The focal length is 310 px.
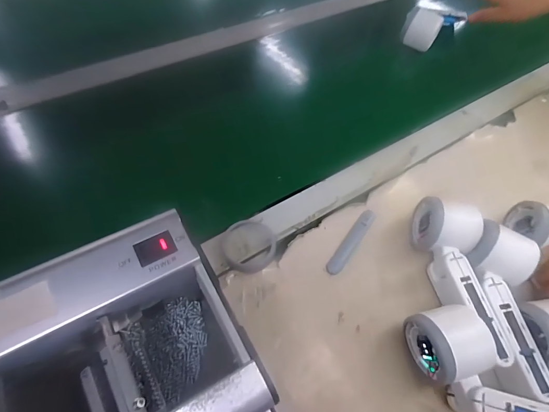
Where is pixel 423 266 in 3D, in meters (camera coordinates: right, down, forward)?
(0.163, 0.066, 0.347)

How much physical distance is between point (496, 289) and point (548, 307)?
0.050m

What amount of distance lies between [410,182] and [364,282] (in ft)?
0.503

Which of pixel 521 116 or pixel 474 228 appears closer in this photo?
pixel 474 228

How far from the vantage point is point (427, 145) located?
440mm

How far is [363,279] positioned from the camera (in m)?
0.338

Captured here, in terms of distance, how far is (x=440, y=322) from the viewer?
11.10 inches

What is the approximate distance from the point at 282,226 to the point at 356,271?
0.306 ft

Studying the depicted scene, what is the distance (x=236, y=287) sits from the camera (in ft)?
1.034

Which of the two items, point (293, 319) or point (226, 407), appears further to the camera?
point (293, 319)

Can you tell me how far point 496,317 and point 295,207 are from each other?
21.9 cm

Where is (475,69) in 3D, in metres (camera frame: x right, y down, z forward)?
(0.358, -0.243, 0.568)

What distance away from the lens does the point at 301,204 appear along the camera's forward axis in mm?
374

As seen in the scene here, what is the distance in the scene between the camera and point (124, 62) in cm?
54.9

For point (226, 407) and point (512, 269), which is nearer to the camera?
point (226, 407)

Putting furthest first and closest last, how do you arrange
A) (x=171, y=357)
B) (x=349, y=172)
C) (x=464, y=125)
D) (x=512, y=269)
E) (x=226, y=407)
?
(x=464, y=125), (x=349, y=172), (x=512, y=269), (x=171, y=357), (x=226, y=407)

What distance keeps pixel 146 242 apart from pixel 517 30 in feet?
2.180

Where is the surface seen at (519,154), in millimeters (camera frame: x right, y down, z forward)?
(350, -74, 457)

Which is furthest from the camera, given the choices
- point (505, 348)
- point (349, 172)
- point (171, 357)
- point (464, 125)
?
point (464, 125)

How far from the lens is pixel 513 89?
517 mm

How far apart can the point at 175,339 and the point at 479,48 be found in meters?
0.654

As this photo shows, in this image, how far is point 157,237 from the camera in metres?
0.181

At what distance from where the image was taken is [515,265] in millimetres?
315
